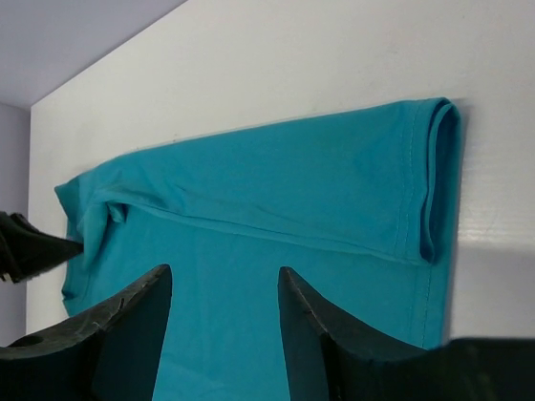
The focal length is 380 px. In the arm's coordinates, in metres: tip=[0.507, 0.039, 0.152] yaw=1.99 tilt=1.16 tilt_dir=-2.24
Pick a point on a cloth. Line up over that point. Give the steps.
Cloth: pixel (342, 198)
Spot straight below the gripper: (378, 268)
Offset right in the picture ≈ -0.023 m
Offset up in the picture ≈ 0.047 m
Picture right, in the arm's axes = (cos(yaw), sin(yaw)) = (cos(1.99), sin(1.99)) = (-0.407, 0.913)
Picture up, in the arm's axes = (-sin(yaw), cos(yaw)) = (-0.913, -0.407)
Move = offset right × picture right + offset up × picture up = -0.023 × (-0.407, 0.913) + 0.047 × (-0.913, -0.407) = (-0.034, -0.040) m
New position = tip + move = (0.507, 0.039) + (-0.034, -0.040) = (0.473, -0.001) m
Distance to move = √((-0.034)² + (-0.040)²) = 0.052 m
Already lined up (within 0.02 m)? 0.052 ≥ 0.02, so no
